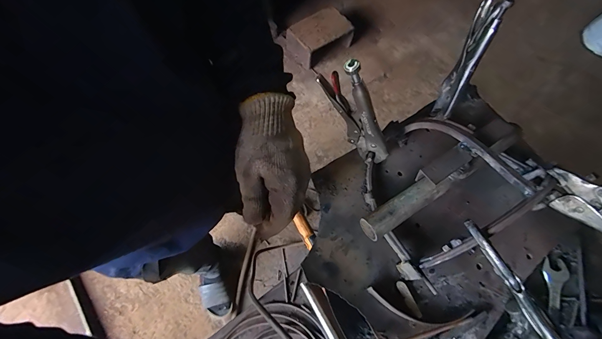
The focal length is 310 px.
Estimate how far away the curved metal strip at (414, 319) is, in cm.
38.2
